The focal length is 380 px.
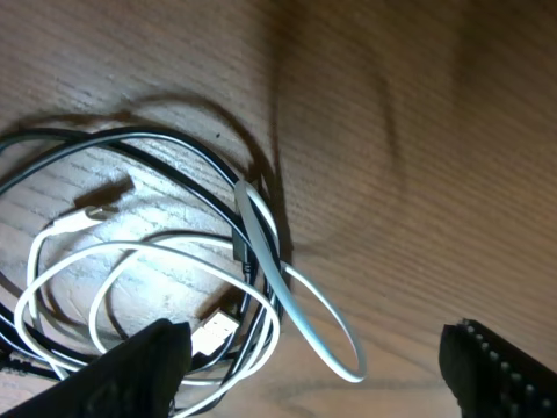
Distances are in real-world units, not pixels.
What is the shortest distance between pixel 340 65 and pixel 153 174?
0.083m

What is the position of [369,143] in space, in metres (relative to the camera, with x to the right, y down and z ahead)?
(0.037, -0.027, 0.150)

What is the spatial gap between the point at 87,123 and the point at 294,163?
0.254 ft

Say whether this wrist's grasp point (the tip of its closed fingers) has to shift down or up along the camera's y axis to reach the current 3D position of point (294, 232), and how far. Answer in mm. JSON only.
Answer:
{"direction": "up", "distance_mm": 23}

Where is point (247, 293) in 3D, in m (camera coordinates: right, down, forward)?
(-0.014, 0.038, 0.175)

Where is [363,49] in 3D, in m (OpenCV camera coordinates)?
(0.031, -0.058, 0.134)

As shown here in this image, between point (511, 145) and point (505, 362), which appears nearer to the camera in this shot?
point (505, 362)

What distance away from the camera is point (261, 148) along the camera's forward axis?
150mm

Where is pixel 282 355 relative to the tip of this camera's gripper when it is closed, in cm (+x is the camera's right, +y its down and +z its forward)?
(-0.7, 4.4, 10.6)

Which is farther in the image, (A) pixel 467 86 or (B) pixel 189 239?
(B) pixel 189 239

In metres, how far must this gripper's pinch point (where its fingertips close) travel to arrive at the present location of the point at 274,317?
0.070

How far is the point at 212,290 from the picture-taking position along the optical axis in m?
0.180

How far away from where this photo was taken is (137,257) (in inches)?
6.54

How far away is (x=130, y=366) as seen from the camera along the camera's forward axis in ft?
0.254

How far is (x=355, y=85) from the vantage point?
0.140m

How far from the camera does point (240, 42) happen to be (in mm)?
133

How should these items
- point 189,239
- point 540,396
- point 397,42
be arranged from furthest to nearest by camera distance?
point 189,239 > point 397,42 > point 540,396

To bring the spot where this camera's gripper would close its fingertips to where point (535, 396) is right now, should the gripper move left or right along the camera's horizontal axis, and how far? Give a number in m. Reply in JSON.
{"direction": "right", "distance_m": 0.035}

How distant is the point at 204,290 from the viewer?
18.0 cm

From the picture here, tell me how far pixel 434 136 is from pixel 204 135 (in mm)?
92

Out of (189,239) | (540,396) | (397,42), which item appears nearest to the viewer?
(540,396)

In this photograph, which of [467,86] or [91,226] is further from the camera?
[91,226]

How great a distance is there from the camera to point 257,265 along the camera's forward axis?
0.166 meters

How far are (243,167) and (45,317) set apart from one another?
11.7cm

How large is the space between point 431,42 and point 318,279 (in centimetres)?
11.2

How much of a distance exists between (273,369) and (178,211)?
0.340 ft

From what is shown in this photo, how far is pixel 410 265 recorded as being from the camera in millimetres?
177
